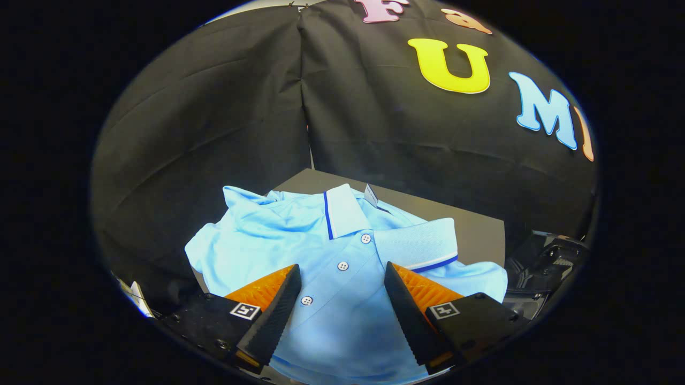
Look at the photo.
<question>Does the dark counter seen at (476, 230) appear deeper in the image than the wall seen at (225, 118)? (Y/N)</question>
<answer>N.</answer>
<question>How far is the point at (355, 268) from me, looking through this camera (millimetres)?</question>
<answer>Roughly 138 mm.</answer>
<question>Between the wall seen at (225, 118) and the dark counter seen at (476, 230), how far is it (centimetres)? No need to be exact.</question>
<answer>74 cm or so.</answer>
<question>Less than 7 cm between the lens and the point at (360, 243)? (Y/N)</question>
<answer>N.</answer>
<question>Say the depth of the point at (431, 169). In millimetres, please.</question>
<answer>I'd estimate 678 mm.</answer>
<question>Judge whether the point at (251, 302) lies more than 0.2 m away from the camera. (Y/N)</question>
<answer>N.</answer>
